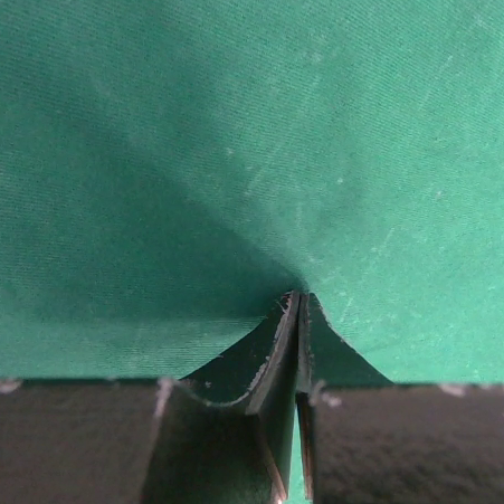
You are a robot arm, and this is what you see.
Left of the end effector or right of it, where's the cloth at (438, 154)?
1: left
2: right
2
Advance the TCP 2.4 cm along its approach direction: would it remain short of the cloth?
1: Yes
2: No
1
